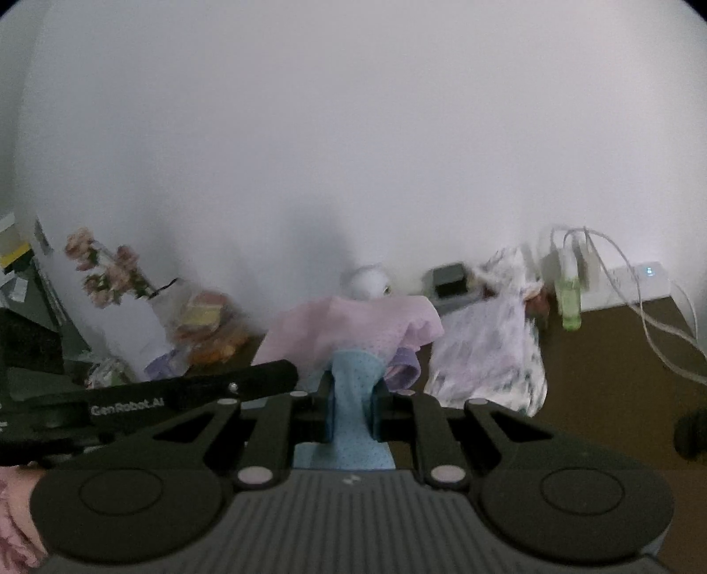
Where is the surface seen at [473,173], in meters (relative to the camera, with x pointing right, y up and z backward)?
(0.188, 0.199, -0.471)

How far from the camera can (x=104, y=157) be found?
80.8cm

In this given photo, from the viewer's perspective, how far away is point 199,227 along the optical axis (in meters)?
0.786

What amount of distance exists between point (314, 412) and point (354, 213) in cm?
54.1

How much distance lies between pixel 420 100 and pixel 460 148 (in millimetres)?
99

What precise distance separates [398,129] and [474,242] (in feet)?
0.748

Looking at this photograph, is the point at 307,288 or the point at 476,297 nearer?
the point at 476,297

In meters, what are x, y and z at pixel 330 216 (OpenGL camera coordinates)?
(-0.047, 0.161, -0.622)

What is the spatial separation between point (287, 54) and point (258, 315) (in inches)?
25.49

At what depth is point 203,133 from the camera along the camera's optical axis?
0.620m

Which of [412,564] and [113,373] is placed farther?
[113,373]

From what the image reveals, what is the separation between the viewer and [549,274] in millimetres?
499

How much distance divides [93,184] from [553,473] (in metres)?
1.444

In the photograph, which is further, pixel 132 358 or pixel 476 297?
pixel 132 358

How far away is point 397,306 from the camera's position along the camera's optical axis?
16.5cm

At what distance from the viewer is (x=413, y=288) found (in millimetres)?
635

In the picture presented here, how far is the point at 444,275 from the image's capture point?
21.66 inches

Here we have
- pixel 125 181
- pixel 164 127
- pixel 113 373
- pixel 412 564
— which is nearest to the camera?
pixel 412 564

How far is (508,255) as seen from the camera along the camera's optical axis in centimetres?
50.5

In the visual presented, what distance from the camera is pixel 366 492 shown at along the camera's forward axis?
1.96 inches

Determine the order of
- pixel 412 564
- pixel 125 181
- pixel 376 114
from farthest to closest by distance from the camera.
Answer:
pixel 125 181 > pixel 376 114 > pixel 412 564

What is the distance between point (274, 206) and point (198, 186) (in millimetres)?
237

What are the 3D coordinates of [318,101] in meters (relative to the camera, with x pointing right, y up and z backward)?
(-0.063, 0.343, -0.496)
